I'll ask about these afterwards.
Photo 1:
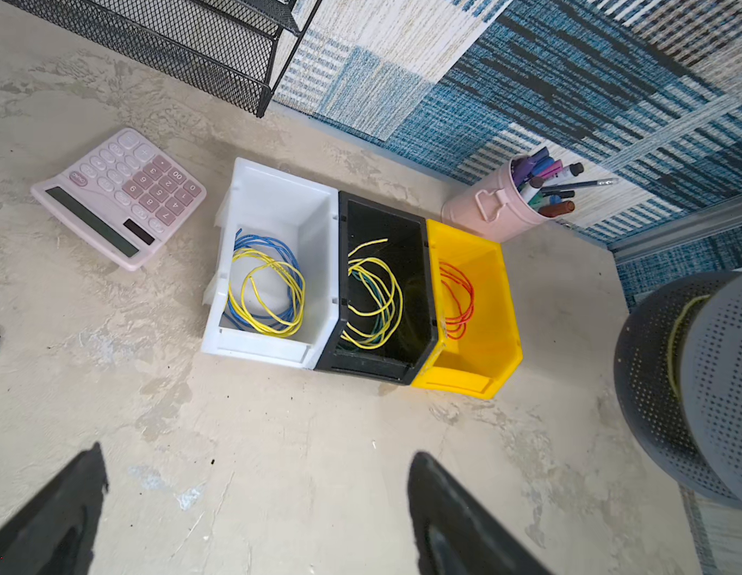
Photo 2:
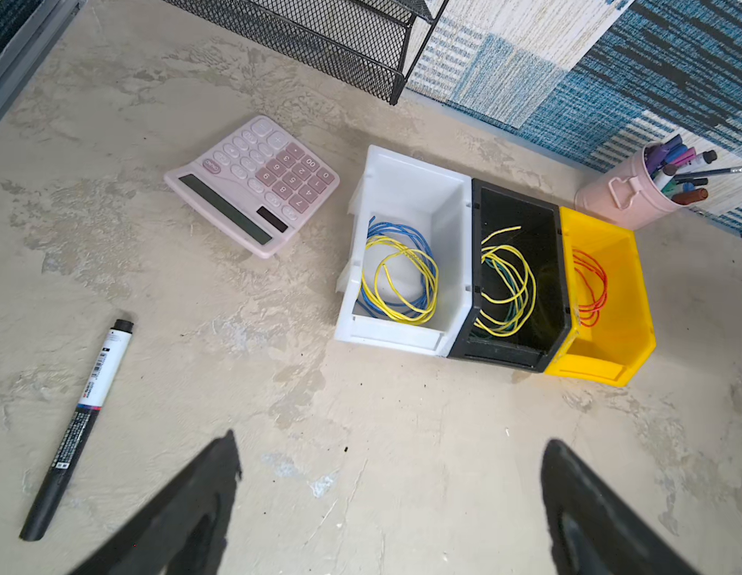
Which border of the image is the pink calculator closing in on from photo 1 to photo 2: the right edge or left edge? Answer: Right edge
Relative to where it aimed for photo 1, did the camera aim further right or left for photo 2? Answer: Left
